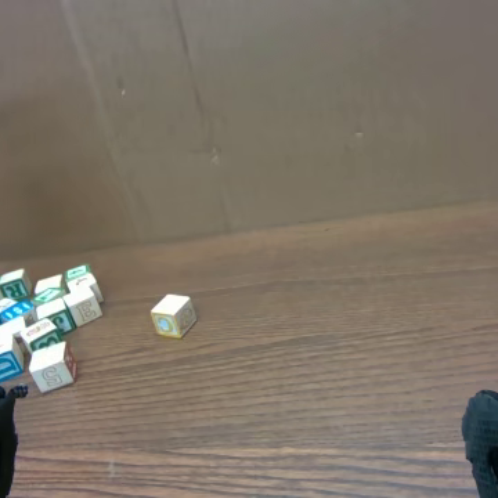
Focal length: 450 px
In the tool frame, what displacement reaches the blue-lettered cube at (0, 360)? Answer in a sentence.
The hand-frame displacement from the fingertips to the blue-lettered cube at (0, 360) is 24.3 cm to the left, 20.6 cm down and 27.2 cm forward.

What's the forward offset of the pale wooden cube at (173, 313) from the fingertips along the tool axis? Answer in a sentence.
Along the tool axis, the pale wooden cube at (173, 313) sits beyond the tool tip by 29.5 cm.

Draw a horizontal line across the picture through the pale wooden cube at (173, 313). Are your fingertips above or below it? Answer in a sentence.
The fingertips appear below the pale wooden cube at (173, 313) in the picture.

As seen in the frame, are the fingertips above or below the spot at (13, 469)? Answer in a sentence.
In the frame, the fingertips are above the spot at (13, 469).

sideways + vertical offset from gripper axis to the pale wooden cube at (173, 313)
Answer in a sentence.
The sideways and vertical offset from the gripper's axis to the pale wooden cube at (173, 313) is 7.6 cm to the left and 16.6 cm down.

